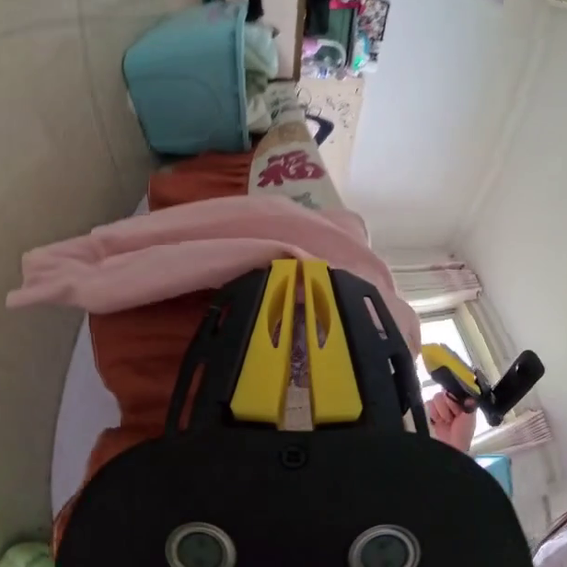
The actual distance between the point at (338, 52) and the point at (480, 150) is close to 2.1 meters.
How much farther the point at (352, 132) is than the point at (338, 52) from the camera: 0.8 meters.
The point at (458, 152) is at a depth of 2.1 meters.
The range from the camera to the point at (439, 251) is 3.1 meters.
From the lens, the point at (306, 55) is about 1.2 meters away.
